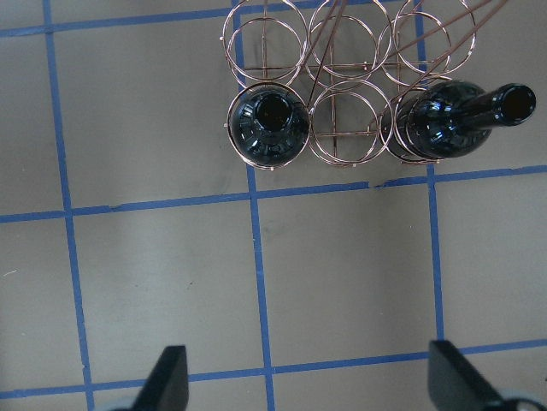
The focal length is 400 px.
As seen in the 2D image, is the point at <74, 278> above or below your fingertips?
Above.

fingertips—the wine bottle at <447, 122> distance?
26.7 centimetres.

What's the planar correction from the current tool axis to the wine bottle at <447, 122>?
Right 13.9 centimetres and up 11.4 centimetres.

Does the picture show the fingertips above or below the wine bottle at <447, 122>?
Below.

